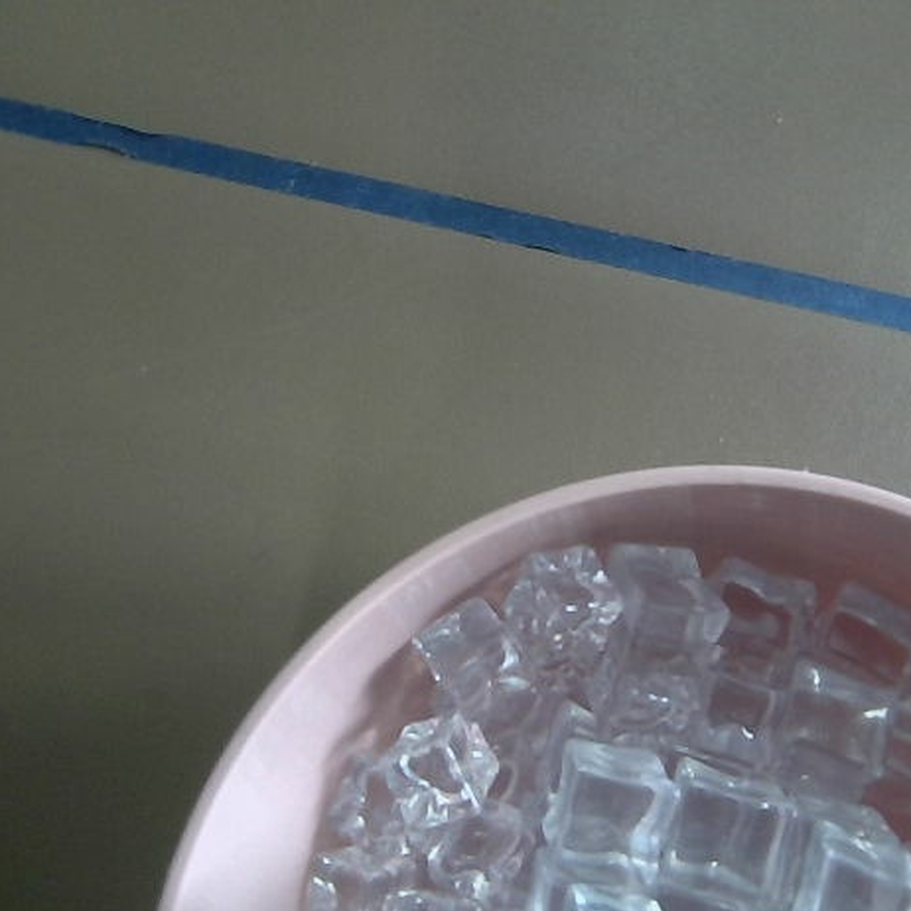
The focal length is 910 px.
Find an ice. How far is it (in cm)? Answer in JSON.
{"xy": [612, 809], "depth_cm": 20.0}
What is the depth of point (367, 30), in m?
0.272
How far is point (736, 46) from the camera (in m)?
0.270
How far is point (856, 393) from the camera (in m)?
0.260
